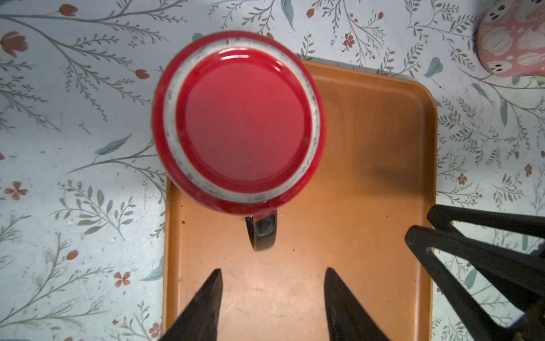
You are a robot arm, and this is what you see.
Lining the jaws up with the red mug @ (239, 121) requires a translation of 1.4 centimeters to the left and 6.7 centimeters up.
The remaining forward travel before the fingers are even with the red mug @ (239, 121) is 2.7 centimeters.
